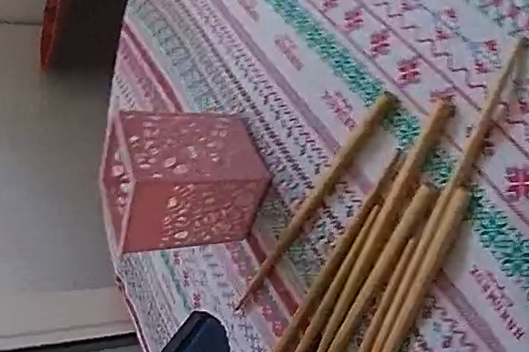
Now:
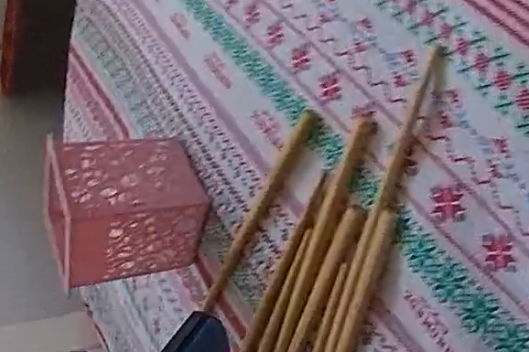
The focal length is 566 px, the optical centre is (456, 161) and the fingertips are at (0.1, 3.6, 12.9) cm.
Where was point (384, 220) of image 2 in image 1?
[457, 198]
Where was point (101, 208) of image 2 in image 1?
[162, 176]
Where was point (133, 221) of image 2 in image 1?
[191, 192]
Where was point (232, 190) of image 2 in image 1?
[295, 167]
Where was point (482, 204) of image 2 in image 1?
out of view
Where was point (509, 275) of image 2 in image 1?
out of view
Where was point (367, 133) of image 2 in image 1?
[446, 116]
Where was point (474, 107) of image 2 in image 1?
out of view
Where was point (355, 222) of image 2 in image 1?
[427, 199]
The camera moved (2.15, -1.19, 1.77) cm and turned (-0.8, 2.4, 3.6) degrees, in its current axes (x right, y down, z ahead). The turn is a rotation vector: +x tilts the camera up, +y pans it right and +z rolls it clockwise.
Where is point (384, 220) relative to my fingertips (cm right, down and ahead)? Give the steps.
Match in image 1: (457, 198)
Lens distortion: small
Corrected for the turn = (457, 198) rotated by (0.8, -2.4, -3.6) degrees = (435, 191)
Shift in x = 435 - 384 = 51 px
Pixels from centre = 435 - 456 = -21 px
Depth = (focal length * move right - pixels from centre * move ahead) / shift = (566 * 2.15 - (-21) * 1.77) / 51 = (1216.9 - (-37.17)) / 51 = 1254.07 / 51 = 24.6 cm
Right of the camera = (x - centre x) * depth / focal length = (384 - 456) * 24.6 / 566 = -3.1 cm
Down from the camera = (y - centre y) * depth / focal length = (220 - 161) * 24.6 / 566 = 2.6 cm
Offset = (right, down, depth) - fingertips = (-3.1, 2.6, 24.6) - (0.1, 3.6, 12.9) = (-3.2, -1.0, 11.7) cm
Between the fingers? no
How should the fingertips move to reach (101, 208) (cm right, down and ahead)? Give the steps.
Match in image 1: (162, 176)
Lens distortion: too large to triangulate
Estimated depth ~ 29.0 cm
Right of the camera ~ -21.3 cm
Down from the camera ~ 2.8 cm
Offset = (right, down, depth) - fingertips = (-21.3, 2.8, 29.0) - (0.1, 3.6, 12.9) = (-21.4, -0.8, 16.1) cm
Between the fingers? no
